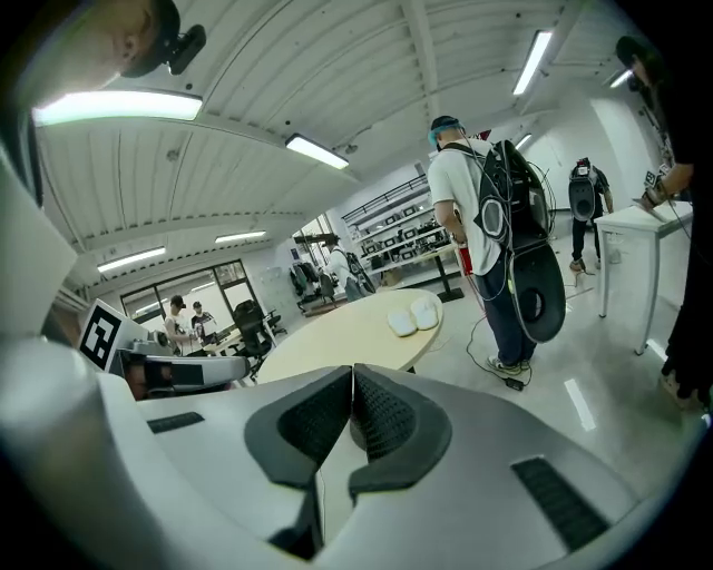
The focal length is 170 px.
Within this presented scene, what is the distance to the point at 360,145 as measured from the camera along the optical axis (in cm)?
253.9

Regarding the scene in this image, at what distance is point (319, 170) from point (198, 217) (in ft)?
8.00

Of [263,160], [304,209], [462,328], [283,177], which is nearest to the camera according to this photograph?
[462,328]

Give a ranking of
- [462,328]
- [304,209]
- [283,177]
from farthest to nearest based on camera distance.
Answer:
[304,209] → [283,177] → [462,328]

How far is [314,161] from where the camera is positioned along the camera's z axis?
227.8 cm

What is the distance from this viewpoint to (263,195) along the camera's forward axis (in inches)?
114.37

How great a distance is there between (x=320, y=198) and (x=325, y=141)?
2.21m

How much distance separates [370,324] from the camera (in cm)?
82.8

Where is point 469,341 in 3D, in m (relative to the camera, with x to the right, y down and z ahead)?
(1.120, 0.549, 1.351)

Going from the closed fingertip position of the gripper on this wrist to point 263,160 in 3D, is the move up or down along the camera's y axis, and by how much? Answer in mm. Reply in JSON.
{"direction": "up", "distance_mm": 1839}

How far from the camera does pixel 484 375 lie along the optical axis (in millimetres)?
941

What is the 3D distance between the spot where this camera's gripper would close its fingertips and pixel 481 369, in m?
1.47

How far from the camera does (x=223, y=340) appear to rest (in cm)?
220.2

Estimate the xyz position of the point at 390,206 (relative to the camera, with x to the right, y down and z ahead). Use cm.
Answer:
(85.9, -165.8, 340.3)

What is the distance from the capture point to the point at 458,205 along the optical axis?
0.71m

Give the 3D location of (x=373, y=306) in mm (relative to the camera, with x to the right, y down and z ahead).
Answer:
(150, 154, 1081)

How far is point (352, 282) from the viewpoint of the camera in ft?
8.66

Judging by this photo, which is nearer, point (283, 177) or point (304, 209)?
point (283, 177)

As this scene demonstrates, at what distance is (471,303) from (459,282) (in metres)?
0.95

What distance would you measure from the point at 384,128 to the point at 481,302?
122.24 inches

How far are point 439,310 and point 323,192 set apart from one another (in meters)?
4.29

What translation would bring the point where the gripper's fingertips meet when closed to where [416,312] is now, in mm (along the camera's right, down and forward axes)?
(285, 71, 577)

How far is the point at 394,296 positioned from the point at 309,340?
1.989 feet

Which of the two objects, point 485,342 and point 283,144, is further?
point 283,144

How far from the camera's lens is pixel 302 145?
62.98 inches

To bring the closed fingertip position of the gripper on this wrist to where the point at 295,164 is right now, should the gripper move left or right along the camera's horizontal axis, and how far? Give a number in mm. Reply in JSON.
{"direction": "left", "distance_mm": 915}

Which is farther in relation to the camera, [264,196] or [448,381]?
[264,196]
